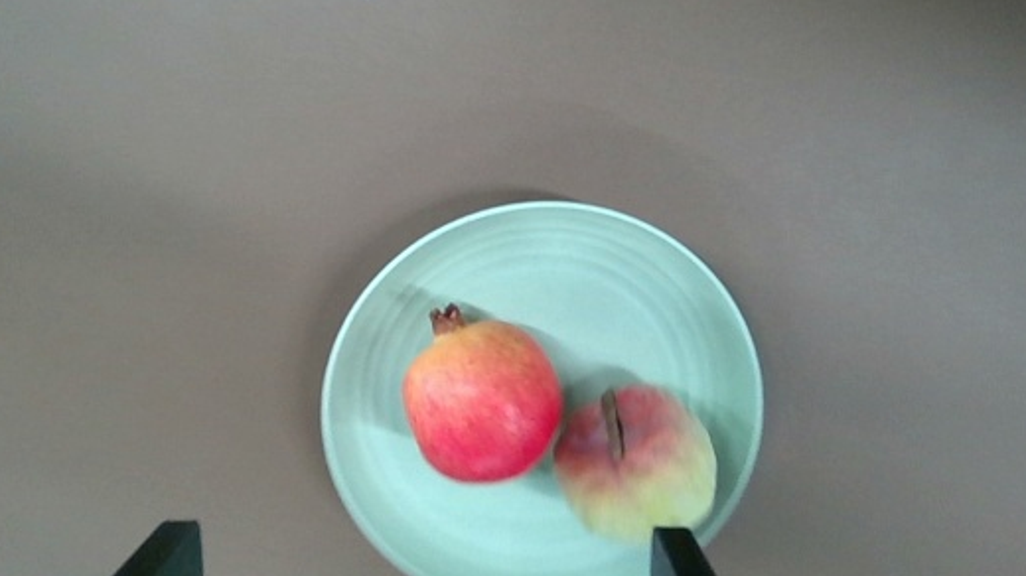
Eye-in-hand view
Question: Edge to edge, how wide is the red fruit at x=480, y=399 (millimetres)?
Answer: roughly 76 millimetres

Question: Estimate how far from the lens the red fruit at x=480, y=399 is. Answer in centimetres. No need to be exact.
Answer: Around 34 centimetres.

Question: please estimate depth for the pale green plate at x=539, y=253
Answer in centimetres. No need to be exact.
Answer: Depth: 39 centimetres.

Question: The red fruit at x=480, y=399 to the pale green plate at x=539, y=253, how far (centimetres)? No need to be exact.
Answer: The distance is about 9 centimetres.

